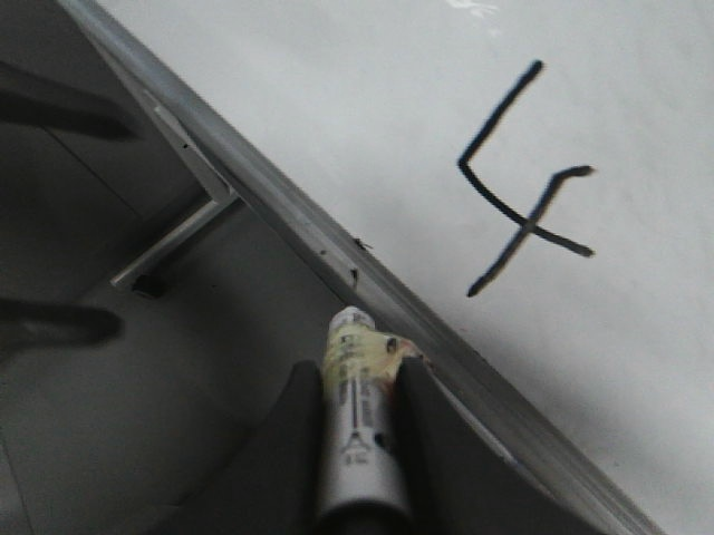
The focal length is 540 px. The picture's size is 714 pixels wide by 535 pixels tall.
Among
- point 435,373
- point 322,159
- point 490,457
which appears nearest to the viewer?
point 490,457

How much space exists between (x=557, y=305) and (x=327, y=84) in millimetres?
126

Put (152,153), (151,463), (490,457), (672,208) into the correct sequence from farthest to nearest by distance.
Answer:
(151,463) > (152,153) > (672,208) > (490,457)

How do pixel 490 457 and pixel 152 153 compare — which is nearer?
pixel 490 457

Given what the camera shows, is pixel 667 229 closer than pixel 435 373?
Yes

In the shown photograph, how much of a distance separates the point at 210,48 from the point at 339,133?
3.64 inches

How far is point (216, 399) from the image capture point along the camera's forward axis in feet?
3.805

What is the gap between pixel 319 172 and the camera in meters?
0.242

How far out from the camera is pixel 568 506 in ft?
0.631

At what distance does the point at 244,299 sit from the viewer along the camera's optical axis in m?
1.240

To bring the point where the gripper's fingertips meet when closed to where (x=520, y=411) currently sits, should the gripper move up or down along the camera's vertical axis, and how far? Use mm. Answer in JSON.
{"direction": "down", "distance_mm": 26}

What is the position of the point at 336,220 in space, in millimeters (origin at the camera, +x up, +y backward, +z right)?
(16, -242, -11)

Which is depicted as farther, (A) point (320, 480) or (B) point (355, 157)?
(B) point (355, 157)

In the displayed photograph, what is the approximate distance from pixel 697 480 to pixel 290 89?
0.209m

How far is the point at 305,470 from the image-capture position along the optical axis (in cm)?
7.4

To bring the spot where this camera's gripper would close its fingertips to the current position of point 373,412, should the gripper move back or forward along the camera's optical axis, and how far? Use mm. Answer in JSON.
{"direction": "back", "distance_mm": 19}

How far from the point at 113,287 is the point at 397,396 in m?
1.240

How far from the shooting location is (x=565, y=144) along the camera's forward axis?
0.173m

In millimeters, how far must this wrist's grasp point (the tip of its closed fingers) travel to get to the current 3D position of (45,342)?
74

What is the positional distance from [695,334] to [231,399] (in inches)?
43.22

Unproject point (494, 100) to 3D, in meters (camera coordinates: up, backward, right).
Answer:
(0.052, -0.185, 0.045)

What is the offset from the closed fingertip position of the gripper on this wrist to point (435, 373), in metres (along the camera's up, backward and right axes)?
(-0.015, -0.099, 0.029)

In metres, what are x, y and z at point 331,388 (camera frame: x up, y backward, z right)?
(-0.026, -0.109, -0.006)

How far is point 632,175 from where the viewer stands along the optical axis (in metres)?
0.163

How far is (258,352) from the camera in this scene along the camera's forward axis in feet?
3.900

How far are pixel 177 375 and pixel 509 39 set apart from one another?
3.793 feet

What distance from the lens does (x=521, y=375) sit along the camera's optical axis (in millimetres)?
200
